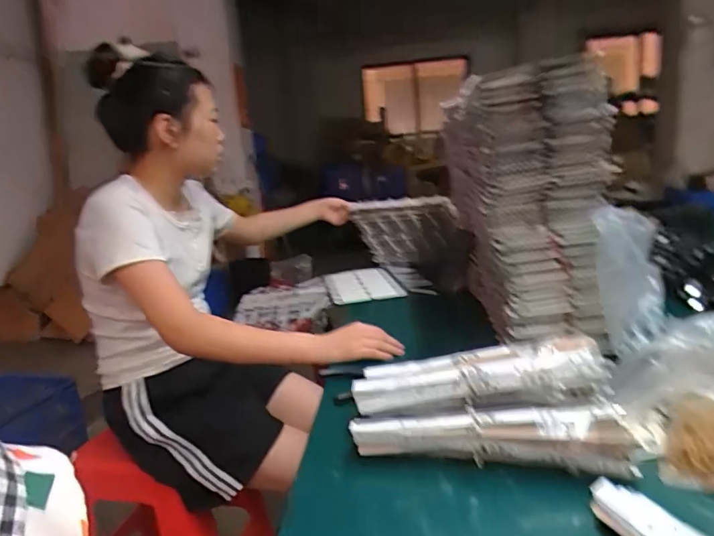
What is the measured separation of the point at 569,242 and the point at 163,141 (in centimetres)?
76.6

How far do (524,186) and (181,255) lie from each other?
0.682m

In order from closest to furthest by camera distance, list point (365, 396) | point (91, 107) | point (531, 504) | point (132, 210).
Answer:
point (531, 504) < point (365, 396) < point (132, 210) < point (91, 107)

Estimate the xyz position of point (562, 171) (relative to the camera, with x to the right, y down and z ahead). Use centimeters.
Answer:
(31.9, -15.0, 76.3)

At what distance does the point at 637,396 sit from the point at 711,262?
0.547m

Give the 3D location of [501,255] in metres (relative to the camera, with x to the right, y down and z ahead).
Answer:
(0.233, -0.020, 0.795)

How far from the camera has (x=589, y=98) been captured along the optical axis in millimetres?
747

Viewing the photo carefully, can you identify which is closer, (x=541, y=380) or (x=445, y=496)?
(x=445, y=496)

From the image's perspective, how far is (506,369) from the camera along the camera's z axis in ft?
1.853

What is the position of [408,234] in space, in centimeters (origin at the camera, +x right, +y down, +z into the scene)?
(14.7, -9.5, 141.5)

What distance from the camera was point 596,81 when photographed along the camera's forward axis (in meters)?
0.717

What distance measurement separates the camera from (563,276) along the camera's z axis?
0.794m

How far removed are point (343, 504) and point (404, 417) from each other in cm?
11.9

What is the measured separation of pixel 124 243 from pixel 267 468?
530mm

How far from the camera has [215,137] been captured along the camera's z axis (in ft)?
3.218

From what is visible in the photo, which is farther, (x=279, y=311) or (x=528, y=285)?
(x=279, y=311)

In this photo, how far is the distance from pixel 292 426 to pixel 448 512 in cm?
64.1

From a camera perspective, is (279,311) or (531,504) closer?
(531,504)

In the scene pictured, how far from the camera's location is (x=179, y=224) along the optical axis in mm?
1008

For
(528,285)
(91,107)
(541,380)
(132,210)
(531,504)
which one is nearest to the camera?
(531,504)

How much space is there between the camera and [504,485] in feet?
1.664

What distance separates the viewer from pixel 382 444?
549 mm

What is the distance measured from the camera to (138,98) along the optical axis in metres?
0.904
